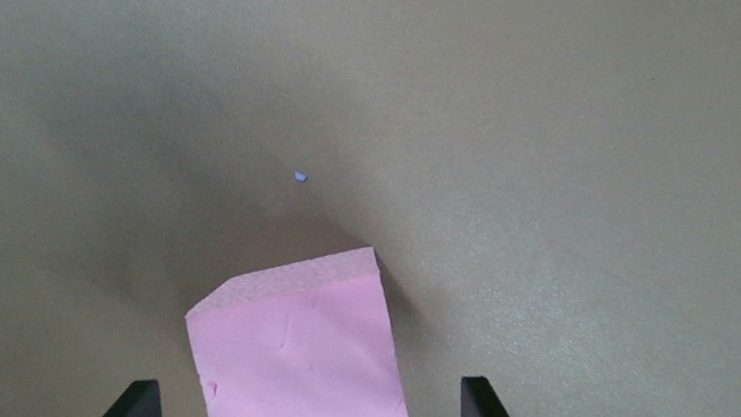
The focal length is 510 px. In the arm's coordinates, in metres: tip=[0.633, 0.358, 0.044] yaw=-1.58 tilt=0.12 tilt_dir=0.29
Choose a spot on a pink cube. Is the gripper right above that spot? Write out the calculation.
Pink cube: pixel (303, 399)
Where the gripper would land: (312, 384)
Offset right in the picture ≈ -0.002 m
Offset up in the picture ≈ 0.000 m
Picture right, in the arm's axes = (cos(yaw), sin(yaw)) = (cos(-1.58), sin(-1.58)) = (-0.009, -1.000)
Picture up, in the arm's axes = (-sin(yaw), cos(yaw)) = (1.000, -0.009)
Move = offset right * picture right + offset up * picture up = -0.002 * (-0.009, -1.000) + 0.000 * (1.000, -0.009) = (0.000, 0.002) m
Target = tip + move = (0.633, 0.358) + (0.000, 0.002) = (0.633, 0.360) m
Distance to move = sqrt(0.000^2 + 0.002^2) = 0.002 m
Lined up (within 0.02 m)? 0.002 < 0.02, so yes
